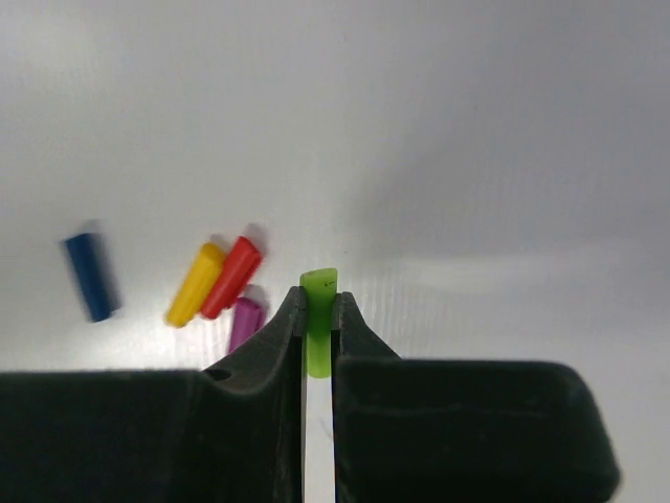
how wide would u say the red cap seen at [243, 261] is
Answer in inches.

0.5 in

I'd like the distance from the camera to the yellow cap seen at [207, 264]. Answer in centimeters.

18.3 cm

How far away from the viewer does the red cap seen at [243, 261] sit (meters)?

0.183 m

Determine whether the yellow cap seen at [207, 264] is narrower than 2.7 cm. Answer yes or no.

yes

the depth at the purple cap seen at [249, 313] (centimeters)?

19.1 cm

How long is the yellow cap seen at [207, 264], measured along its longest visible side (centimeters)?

4.3 cm

